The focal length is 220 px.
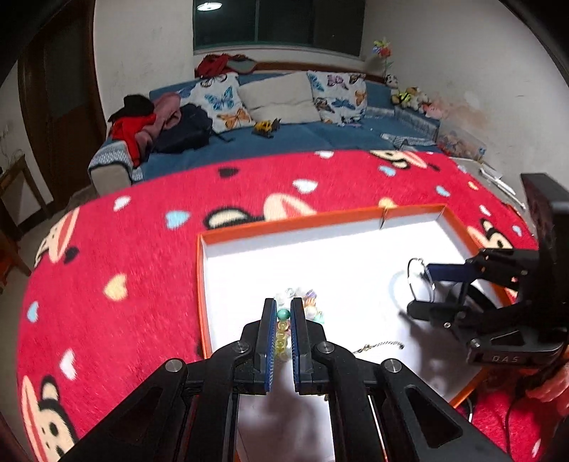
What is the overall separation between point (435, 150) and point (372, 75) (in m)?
1.154

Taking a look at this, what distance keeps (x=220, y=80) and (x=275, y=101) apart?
0.426 m

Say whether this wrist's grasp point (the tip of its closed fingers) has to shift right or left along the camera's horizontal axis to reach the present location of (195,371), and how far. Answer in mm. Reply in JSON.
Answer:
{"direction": "left", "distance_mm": 33}

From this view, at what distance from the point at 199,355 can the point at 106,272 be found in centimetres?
13.8

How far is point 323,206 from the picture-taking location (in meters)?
0.245

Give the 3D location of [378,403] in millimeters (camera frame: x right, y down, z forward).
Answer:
(33, 56, 59)

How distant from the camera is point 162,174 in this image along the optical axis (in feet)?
2.843

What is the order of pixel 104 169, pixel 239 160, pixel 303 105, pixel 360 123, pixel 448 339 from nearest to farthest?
pixel 448 339, pixel 239 160, pixel 104 169, pixel 303 105, pixel 360 123

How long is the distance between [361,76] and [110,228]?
82.76 inches

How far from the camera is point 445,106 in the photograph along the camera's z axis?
130.5 cm

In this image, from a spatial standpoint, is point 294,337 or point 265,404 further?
point 265,404

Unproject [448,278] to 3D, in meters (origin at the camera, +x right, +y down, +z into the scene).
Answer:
(0.155, 0.030, 0.163)

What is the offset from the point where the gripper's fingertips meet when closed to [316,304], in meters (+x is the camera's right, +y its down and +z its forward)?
(0.024, 0.009, 0.032)

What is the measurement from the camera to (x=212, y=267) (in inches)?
6.89

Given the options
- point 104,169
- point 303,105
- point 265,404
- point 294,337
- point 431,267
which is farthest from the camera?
point 303,105

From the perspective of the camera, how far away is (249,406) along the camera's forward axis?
110 millimetres

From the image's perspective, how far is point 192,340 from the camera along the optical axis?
140mm

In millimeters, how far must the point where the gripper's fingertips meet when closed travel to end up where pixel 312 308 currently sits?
36

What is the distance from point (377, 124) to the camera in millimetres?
1545

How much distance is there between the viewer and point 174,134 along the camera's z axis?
0.971 meters

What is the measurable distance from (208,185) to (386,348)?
0.266 meters

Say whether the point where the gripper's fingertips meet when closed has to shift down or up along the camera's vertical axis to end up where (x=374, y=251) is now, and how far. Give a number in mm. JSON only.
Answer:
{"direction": "up", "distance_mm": 31}

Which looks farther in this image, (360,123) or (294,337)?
(360,123)

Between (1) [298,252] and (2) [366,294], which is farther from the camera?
(1) [298,252]

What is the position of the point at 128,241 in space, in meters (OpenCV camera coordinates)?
(-0.174, -0.006, 0.196)

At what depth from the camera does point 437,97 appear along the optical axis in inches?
52.60

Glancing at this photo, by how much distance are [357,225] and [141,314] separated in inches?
8.49
